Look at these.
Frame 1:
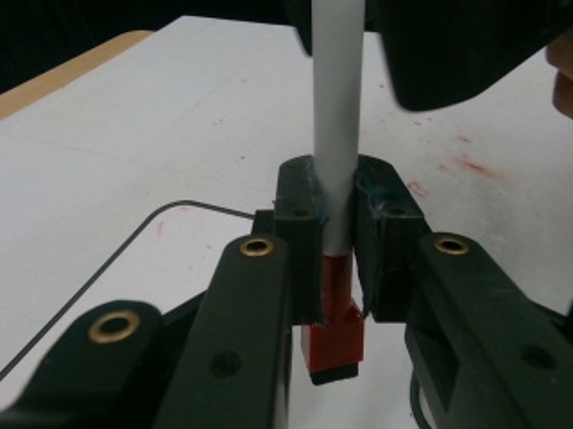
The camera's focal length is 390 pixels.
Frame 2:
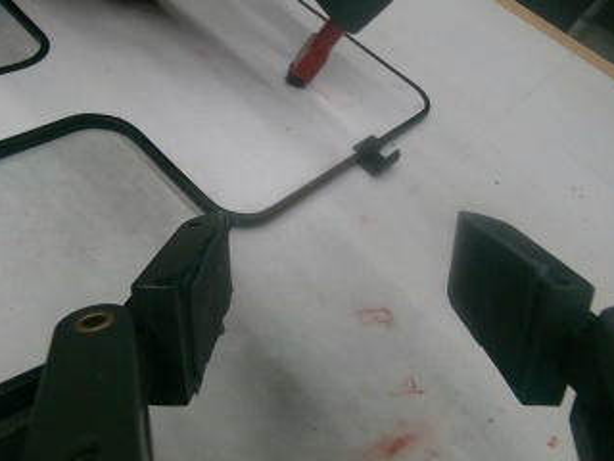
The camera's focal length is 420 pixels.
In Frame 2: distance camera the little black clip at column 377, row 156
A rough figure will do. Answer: 0.20 metres
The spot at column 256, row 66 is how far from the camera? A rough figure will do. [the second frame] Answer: 0.22 metres
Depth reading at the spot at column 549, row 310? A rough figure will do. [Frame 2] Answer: 0.07 metres
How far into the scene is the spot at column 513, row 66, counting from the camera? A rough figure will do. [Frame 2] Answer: 0.31 metres
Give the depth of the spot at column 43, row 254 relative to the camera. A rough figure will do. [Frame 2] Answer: 0.14 metres
